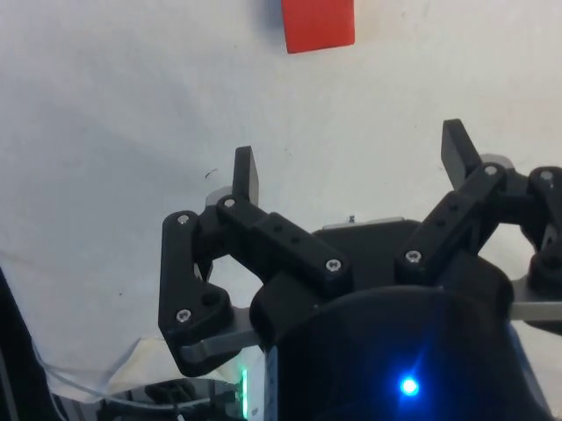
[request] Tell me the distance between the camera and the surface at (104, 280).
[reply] 61.6 cm
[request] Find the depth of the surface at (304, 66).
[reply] 44.7 cm
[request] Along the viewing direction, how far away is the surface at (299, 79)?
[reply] 45.5 cm
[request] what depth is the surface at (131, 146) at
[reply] 49.5 cm
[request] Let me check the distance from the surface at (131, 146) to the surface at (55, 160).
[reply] 7.4 cm
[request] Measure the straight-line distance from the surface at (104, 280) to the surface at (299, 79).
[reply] 33.1 cm
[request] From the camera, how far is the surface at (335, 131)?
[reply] 49.1 cm
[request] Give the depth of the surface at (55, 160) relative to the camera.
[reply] 50.3 cm
